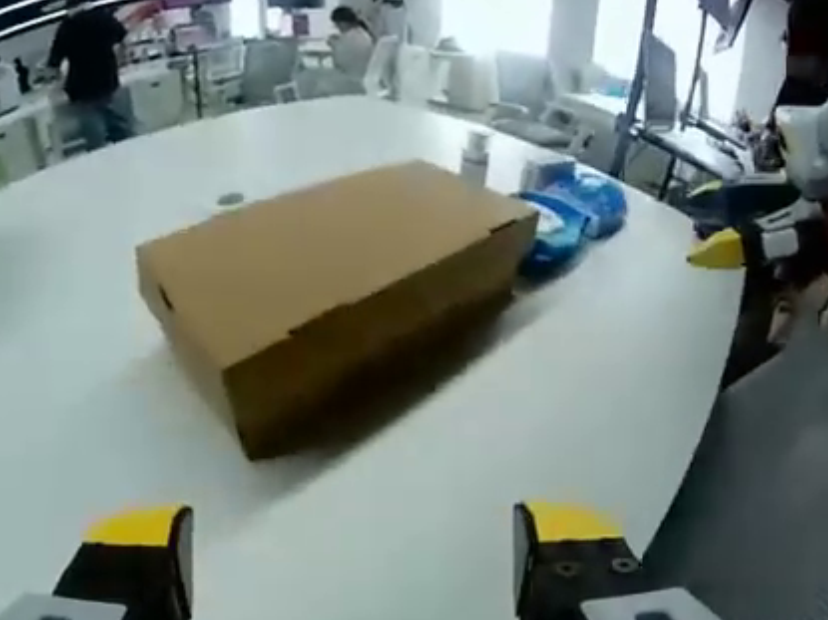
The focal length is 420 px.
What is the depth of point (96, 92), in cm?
199.8
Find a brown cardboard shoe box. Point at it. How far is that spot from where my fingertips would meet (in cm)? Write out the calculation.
Where the fingertips would meet: at (346, 484), depth ≈ 12.4 cm
Brown cardboard shoe box: at (332, 296), depth ≈ 23.6 cm
Ahead = object depth - fingertip depth = 23.6 - 12.4 = 11.2 cm
Right of the fingertips ≈ -1.0 cm
Down from the fingertips ≈ -6.5 cm
Straight-line distance = √(ahead² + right² + down²) = √(11.2² + (-1.0)² + (-6.5)²) = 13.0 cm
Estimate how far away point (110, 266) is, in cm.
42.9
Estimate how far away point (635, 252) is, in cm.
48.8
